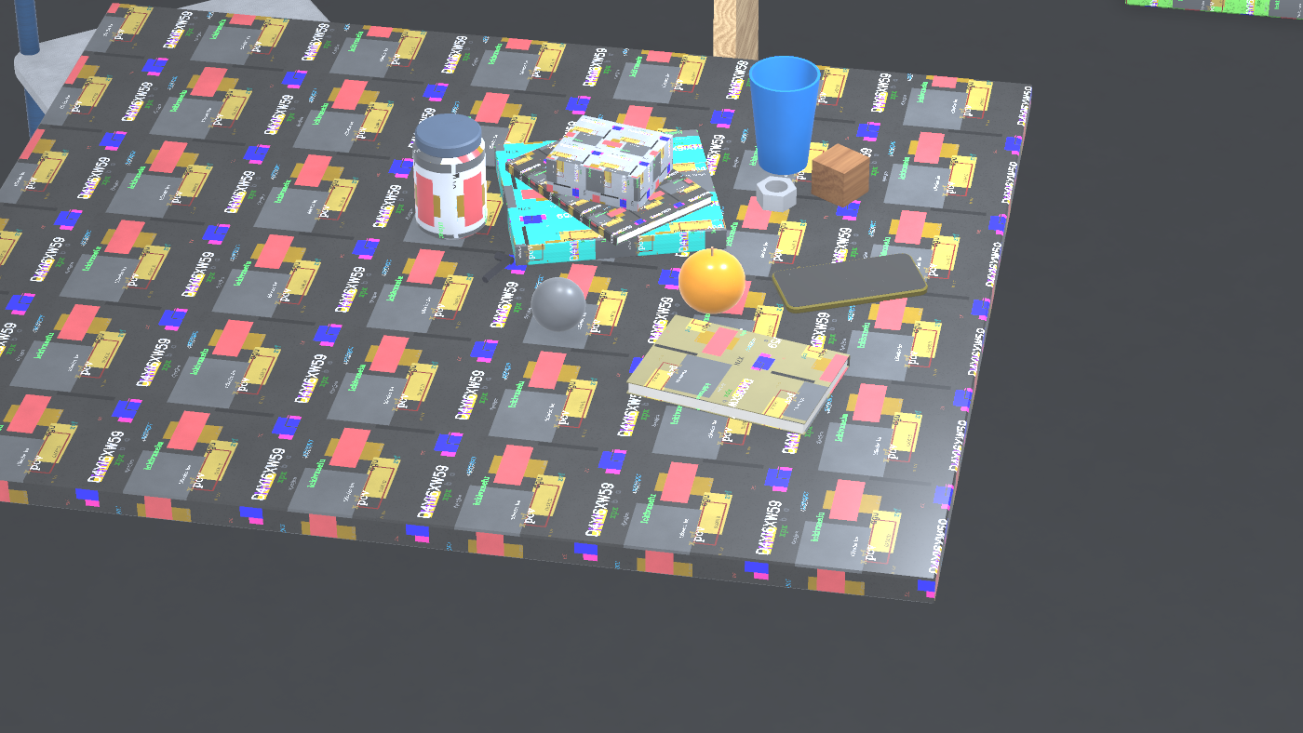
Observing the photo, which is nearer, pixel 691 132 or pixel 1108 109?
pixel 691 132

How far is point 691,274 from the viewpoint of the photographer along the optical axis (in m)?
3.947

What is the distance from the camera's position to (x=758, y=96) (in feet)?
13.615

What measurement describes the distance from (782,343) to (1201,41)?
255.9 cm

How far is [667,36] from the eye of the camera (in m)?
6.313

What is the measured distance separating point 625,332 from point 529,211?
0.222 meters

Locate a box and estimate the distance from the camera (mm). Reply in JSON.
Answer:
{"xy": [610, 163], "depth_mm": 4074}

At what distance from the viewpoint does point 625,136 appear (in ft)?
13.513

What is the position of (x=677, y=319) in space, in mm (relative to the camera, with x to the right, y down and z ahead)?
(26, -49, 3947)

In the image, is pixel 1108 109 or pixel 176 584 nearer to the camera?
pixel 176 584

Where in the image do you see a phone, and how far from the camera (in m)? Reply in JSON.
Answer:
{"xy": [849, 283], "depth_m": 4.012}

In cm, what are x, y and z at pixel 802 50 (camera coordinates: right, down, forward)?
(24.9, -52.0, 627.4)

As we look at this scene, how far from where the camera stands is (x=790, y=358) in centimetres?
388.8

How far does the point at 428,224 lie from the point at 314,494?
0.466m

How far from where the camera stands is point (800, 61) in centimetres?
418.8

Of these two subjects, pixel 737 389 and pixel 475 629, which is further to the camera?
pixel 475 629

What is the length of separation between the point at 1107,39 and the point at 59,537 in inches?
81.07

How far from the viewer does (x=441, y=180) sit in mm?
4049

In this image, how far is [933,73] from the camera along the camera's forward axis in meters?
6.211
